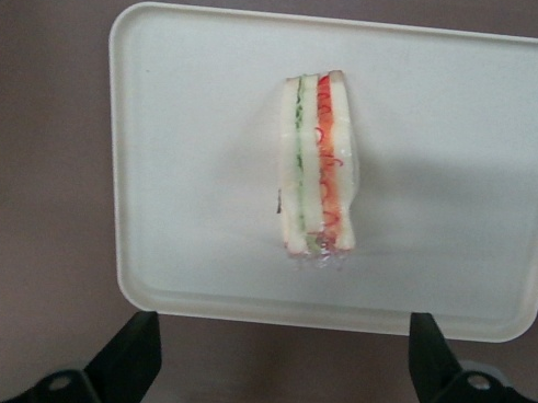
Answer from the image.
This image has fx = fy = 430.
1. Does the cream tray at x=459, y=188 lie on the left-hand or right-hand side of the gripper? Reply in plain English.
The side of the gripper that the cream tray at x=459, y=188 is on is the right.
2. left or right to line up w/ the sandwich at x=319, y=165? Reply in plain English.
Relative to my fingers, the sandwich at x=319, y=165 is on my right.
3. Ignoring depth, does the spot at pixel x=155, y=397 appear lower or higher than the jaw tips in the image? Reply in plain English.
In the image, the spot at pixel x=155, y=397 appears lower than the jaw tips.
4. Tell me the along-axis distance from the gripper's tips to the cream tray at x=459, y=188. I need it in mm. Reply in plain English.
Only counting the approach direction, the cream tray at x=459, y=188 is forward of the fingertip plane by 199 mm.
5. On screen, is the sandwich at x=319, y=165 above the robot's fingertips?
Yes.
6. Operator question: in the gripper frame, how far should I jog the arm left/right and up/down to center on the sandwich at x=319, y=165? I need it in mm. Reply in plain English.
To center the sandwich at x=319, y=165 on the tool axis, the gripper moves 13 mm to the right and 39 mm up.
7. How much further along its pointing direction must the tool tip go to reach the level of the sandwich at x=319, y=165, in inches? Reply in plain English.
Depth-wise, along the approach, the sandwich at x=319, y=165 lies in front of the fingers by 6.2 in.
